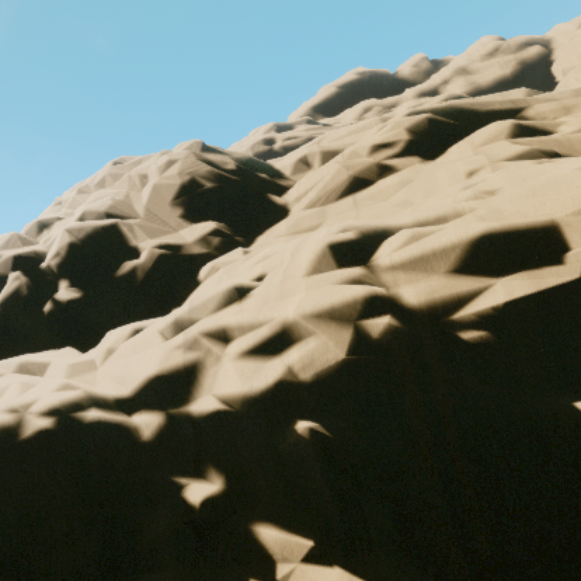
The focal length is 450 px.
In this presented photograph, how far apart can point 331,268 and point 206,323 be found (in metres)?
2.09

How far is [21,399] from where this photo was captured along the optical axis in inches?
248

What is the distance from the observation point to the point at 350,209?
1170 cm

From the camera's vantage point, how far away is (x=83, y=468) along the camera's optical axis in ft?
19.6

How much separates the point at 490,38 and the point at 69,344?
8937cm

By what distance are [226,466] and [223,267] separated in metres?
5.23

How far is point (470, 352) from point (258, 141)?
59.7 meters

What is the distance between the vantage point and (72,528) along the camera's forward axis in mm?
5760

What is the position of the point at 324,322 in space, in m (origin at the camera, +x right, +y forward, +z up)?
(0.42, 5.74, -0.41)

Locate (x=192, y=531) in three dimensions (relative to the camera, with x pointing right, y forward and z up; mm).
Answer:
(-1330, 5867, -3256)

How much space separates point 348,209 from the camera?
11.7 metres

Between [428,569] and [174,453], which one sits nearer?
[428,569]

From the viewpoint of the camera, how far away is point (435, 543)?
198 inches

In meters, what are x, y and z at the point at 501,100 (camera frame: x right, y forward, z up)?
(5.74, 12.97, 5.19)

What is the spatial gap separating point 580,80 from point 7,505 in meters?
75.1

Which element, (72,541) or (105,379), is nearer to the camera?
(72,541)

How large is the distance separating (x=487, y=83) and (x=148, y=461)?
3218 inches

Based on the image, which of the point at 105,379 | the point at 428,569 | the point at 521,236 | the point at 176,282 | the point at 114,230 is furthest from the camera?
the point at 114,230

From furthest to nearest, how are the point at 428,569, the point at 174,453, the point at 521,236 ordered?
1. the point at 174,453
2. the point at 521,236
3. the point at 428,569

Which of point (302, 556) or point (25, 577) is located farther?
point (25, 577)

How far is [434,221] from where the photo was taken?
7003mm

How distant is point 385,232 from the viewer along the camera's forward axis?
287 inches

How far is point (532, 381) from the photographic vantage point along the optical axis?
17.0 feet
